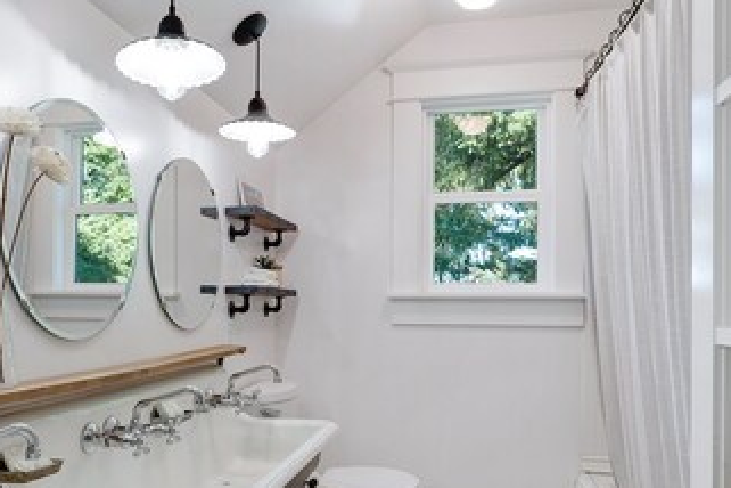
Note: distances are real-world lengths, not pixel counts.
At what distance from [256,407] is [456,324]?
1.06 meters

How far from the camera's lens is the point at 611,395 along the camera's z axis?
99.4 inches

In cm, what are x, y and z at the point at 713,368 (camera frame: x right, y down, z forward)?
(68, 26, 127)

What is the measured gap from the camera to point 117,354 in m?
1.67

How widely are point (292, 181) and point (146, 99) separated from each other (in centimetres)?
130

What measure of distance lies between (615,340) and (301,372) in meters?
1.47

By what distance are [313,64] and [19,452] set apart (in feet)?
6.70

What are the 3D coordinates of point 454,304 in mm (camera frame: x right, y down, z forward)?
(409, 306, 2979)

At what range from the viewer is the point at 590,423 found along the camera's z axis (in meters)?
2.83

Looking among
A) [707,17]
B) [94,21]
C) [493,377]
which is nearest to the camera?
[707,17]

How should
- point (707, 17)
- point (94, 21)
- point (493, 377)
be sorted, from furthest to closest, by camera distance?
point (493, 377), point (94, 21), point (707, 17)

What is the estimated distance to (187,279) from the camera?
2122mm

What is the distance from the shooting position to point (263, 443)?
6.88 feet

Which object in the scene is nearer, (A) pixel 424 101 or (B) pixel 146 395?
(B) pixel 146 395

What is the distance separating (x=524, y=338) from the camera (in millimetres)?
2922

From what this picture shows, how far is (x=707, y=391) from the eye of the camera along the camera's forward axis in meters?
1.29

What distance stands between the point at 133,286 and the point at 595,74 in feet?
6.66

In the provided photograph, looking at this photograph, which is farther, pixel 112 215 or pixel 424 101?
pixel 424 101

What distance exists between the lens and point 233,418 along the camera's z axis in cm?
211

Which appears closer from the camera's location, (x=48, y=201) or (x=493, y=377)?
(x=48, y=201)

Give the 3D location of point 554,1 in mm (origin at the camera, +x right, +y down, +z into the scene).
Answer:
(813, -1055, 2929)

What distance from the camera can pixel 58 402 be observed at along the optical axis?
4.32 feet

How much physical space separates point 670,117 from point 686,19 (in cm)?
24
